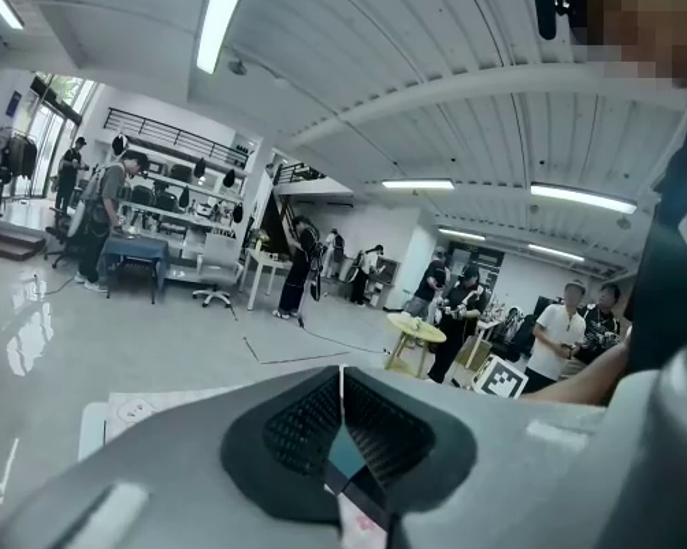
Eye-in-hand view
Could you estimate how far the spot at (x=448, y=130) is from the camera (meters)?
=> 2.0
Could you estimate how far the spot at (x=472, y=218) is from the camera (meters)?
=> 4.4
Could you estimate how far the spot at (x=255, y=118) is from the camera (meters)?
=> 2.7
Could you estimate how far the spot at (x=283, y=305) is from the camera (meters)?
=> 2.9
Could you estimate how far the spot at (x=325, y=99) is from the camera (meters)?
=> 2.0
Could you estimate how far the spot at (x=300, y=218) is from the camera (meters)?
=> 2.8
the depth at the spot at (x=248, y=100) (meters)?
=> 2.2
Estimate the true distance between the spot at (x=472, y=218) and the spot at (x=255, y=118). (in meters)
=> 5.0
